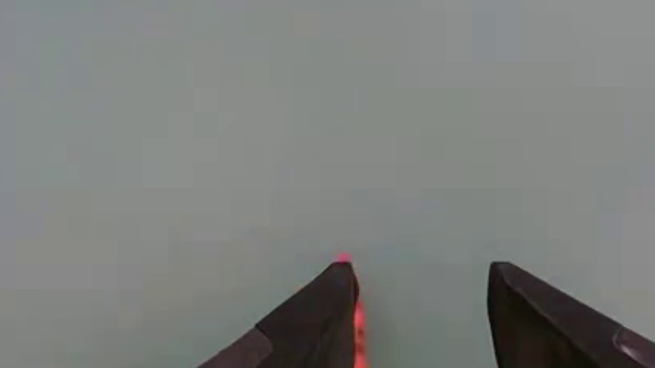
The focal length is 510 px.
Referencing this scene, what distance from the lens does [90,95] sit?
0.546 feet

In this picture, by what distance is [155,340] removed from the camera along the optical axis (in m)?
0.147

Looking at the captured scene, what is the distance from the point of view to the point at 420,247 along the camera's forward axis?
0.165 m

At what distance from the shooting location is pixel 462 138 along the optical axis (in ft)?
0.584

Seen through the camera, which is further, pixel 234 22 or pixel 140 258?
pixel 234 22

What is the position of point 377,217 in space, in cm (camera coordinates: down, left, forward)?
(1.1, -1.7, 16.6)

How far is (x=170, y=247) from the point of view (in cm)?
15.5

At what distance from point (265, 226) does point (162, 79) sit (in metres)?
0.058

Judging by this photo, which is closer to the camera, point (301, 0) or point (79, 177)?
point (79, 177)

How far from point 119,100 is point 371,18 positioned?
0.090 meters

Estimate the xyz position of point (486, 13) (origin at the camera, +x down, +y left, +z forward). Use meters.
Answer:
(-0.066, -0.062, 0.195)

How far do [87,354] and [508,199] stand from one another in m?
0.138

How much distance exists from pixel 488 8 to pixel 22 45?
0.528 ft

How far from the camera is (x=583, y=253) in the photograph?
0.559ft

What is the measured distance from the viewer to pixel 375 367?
15.2 cm

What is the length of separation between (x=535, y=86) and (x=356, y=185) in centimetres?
8.1

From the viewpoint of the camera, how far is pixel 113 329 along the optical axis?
0.482 ft

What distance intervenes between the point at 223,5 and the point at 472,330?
137mm

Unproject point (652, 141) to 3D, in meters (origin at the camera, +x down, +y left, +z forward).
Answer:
(-0.017, -0.126, 0.187)

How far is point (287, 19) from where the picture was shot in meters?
0.183
